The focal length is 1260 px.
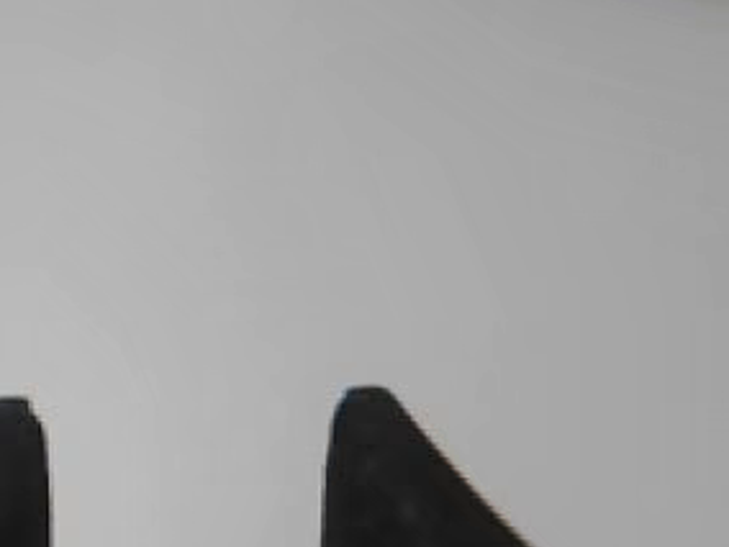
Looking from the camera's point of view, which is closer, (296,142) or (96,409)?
(96,409)

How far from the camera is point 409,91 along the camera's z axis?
1.527 feet

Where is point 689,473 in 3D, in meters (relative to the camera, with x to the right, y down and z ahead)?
(0.093, 0.058, 0.384)

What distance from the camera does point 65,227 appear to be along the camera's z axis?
1.356 feet

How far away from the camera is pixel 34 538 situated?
10.4 cm

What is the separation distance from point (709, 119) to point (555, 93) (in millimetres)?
54

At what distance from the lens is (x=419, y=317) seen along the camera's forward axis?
406mm

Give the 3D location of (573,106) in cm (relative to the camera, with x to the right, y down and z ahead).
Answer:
(7.5, -6.1, 46.9)

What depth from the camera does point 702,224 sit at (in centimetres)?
44.0

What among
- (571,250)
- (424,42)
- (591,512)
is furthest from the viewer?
(424,42)

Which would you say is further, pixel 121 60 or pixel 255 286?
pixel 121 60

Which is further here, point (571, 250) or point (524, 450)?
point (571, 250)

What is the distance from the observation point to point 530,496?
374 mm

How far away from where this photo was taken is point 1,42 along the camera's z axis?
1.514ft

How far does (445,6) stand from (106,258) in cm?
17.5

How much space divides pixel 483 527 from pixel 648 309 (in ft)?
1.09

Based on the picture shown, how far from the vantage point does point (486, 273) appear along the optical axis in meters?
0.42

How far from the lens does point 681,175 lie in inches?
17.83

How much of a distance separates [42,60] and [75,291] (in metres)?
0.11

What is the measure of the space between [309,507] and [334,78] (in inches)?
6.80

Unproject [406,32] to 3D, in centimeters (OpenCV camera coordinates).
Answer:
(1.6, -9.2, 48.4)

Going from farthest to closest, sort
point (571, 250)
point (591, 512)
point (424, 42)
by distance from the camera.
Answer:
point (424, 42) → point (571, 250) → point (591, 512)

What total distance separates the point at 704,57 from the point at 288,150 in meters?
0.16
